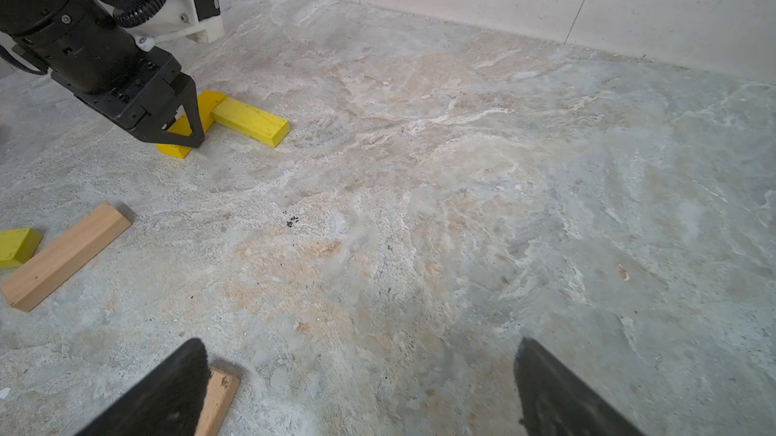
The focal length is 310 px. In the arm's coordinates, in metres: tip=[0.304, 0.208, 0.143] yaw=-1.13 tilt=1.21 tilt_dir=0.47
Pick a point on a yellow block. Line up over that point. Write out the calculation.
Yellow block: pixel (233, 114)
Going straight down, the gripper lands at: (370, 418)
Gap right in the picture ≈ -0.146 m
Gap up in the picture ≈ 0.255 m
Picture right, in the arm's axes = (cos(yaw), sin(yaw)) = (cos(-1.13), sin(-1.13)) = (0.427, -0.904)
Picture up, in the arm's axes = (-sin(yaw), cos(yaw)) = (0.904, 0.427)
Move = gap right × picture right + gap up × picture up = -0.146 × (0.427, -0.904) + 0.255 × (0.904, 0.427) = (0.168, 0.241) m
Goal = tip + move = (0.304, 0.208) + (0.168, 0.241) = (0.472, 0.449) m
Distance to move = √(0.168² + 0.241²) = 0.294 m
Lined up to begin with (within 0.02 m)? 0.294 ≥ 0.02, so no
